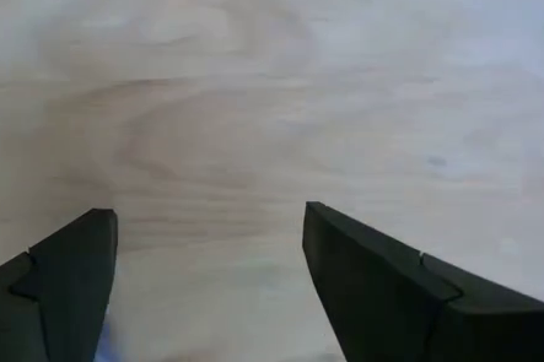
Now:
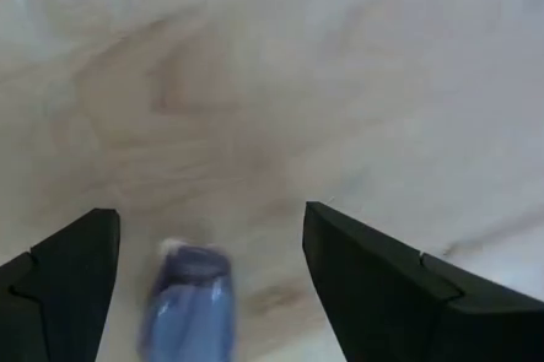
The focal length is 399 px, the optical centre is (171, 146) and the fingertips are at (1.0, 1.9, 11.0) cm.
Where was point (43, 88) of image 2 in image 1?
[19, 106]
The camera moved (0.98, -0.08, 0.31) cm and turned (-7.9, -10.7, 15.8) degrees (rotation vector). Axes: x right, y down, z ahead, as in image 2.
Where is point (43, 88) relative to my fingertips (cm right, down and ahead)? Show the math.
In image 1: (19, 106)
Lens distortion: small
Corrected for the turn = (19, 106) rotated by (7.9, 10.7, -15.8) degrees = (85, 85)
Shift in x = 85 - 43 = 42 px
Pixels from centre = 85 - 171 = -86 px
Depth = (focal length · move right - pixels from centre · move ahead) / shift = (399 · 0.98 - (-86) · 0.31) / 42 = (391.02 - (-26.66)) / 42 = 417.68 / 42 = 9.9 cm
Right of the camera = (x - centre x) · depth / focal length = (43 - 171) · 9.9 / 399 = -3.2 cm
Down from the camera = (y - centre y) · depth / focal length = (88 - 146) · 9.9 / 399 = -1.4 cm
From the fingertips = (right, down, depth) - fingertips = (-3.2, -1.4, 9.9) - (1.0, 1.9, 11.0) = (-4.2, -3.3, -1.1) cm
Would the fingertips close on that exact spot? no
